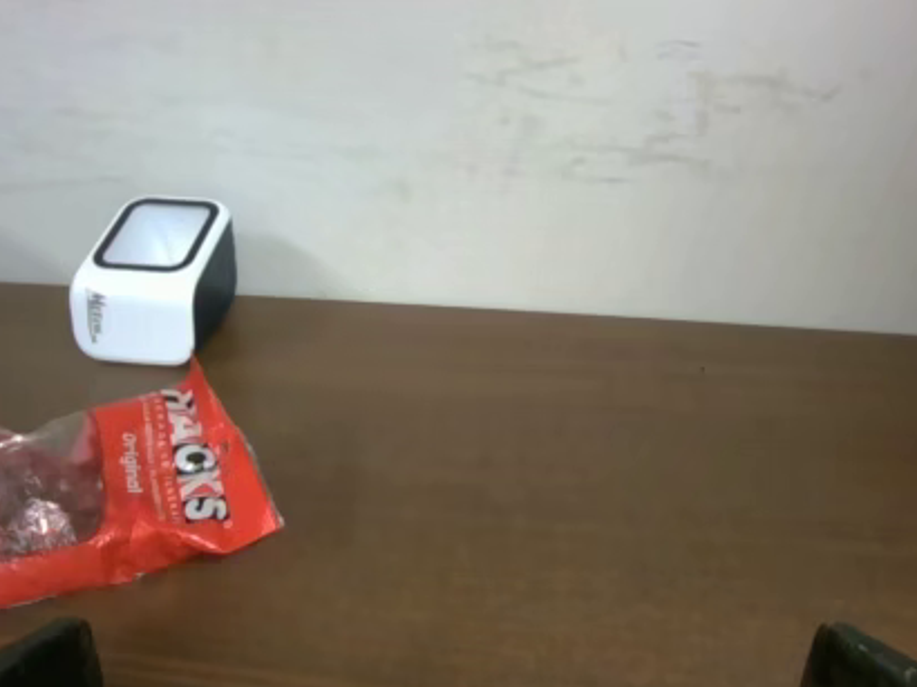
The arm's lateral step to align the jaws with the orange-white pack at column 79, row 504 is 17.2 centimeters left.
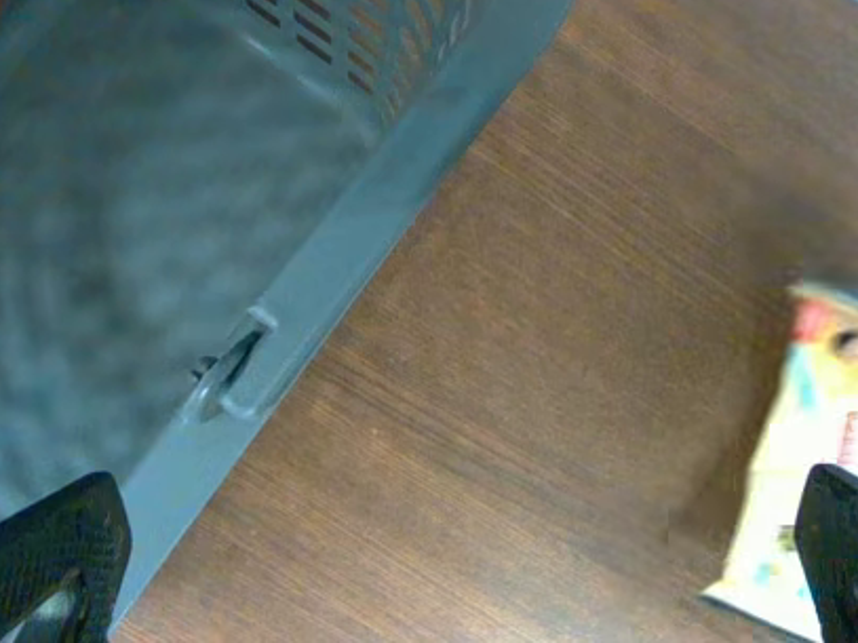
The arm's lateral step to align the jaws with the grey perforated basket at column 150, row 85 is 18.4 centimeters left.
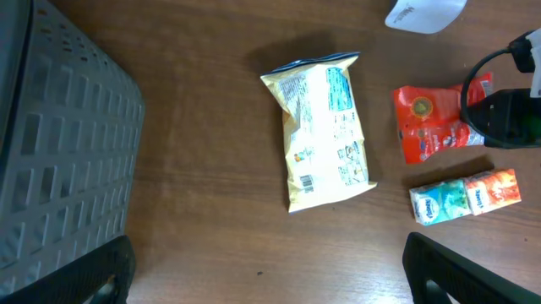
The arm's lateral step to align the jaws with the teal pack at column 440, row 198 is 24.6 centimeters right.
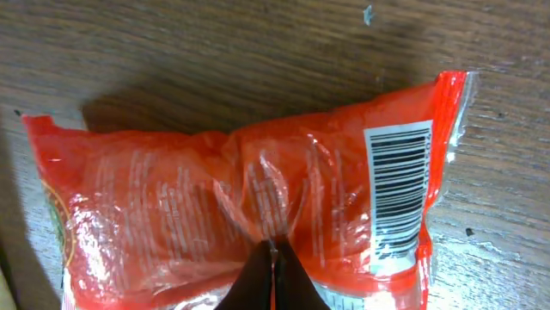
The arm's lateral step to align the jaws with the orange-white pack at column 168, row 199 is 3.5 centimeters left.
